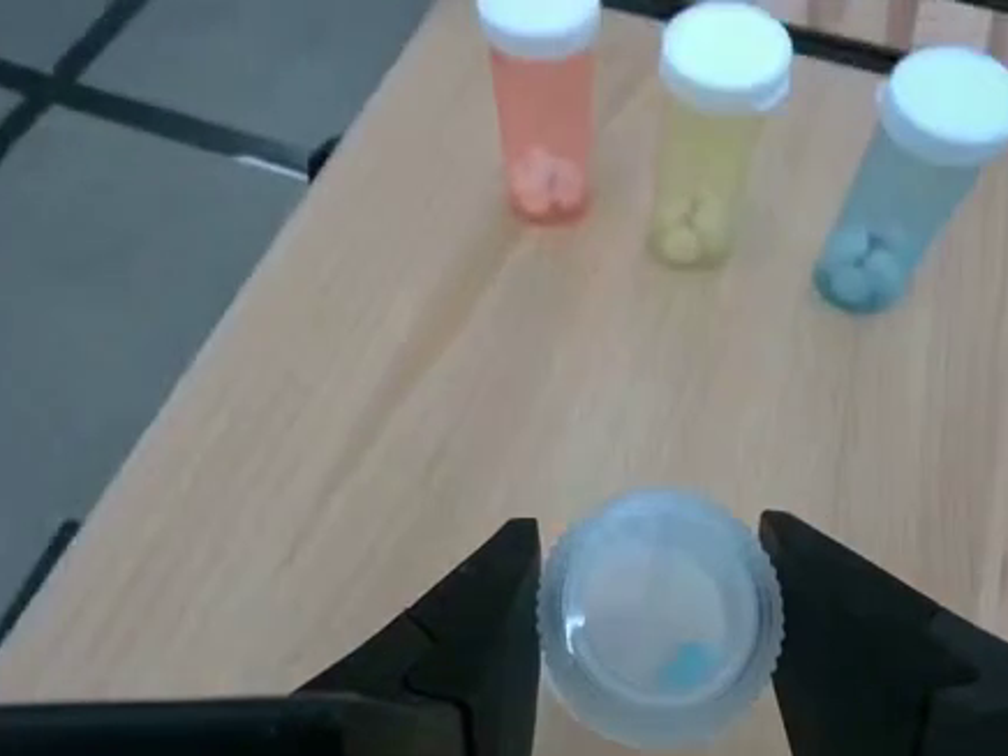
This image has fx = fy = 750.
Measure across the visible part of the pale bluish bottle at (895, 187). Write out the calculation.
Physical size: about 6.3 cm
Opposite edges: (821, 293), (987, 57)
Size in the image = sqrt((987 - 821)^2 + (293 - 57)^2) = 289 px
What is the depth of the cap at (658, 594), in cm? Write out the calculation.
Physical size: about 3.1 cm
Opposite edges: (658, 491), (658, 745)
Size in the image = 745 - 491 = 254 px
Depth = focal length * physical size / size in the image = 750 * 3.1 / 254 = 9.2 cm
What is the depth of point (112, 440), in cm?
112.9
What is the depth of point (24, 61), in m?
1.478
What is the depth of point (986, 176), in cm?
21.3
